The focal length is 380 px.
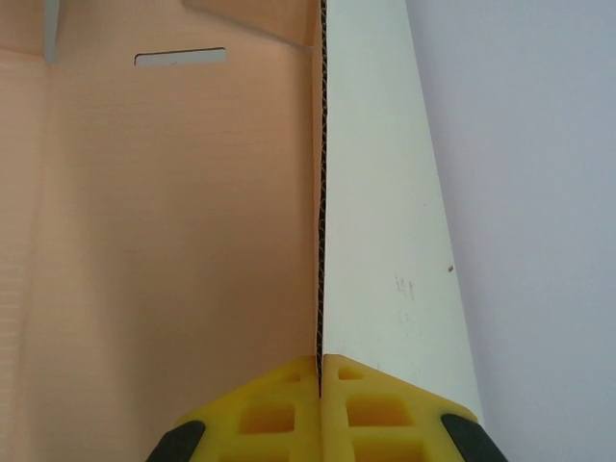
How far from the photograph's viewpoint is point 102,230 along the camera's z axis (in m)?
0.161

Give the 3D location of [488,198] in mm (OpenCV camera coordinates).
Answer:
(208, -37, 436)

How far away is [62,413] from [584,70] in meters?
0.464

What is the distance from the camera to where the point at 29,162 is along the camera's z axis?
0.153 m

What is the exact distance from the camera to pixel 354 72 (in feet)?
1.114

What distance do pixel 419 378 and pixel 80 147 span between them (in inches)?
14.64

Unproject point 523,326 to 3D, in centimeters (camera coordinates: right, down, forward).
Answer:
(25.7, 11.6, 45.0)

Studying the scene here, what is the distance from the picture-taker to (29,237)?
0.496 feet

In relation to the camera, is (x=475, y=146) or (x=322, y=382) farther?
(x=475, y=146)

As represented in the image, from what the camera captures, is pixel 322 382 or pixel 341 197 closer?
pixel 322 382

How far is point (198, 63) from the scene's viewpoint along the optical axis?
18.9 centimetres

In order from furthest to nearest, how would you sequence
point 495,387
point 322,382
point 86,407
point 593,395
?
point 495,387
point 593,395
point 86,407
point 322,382

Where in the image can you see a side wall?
(320, 193)

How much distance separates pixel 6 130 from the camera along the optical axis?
0.148 m

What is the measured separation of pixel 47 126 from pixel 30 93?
14mm

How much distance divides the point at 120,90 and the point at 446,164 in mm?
380

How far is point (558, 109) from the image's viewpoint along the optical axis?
369mm

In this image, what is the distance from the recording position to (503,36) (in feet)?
1.250
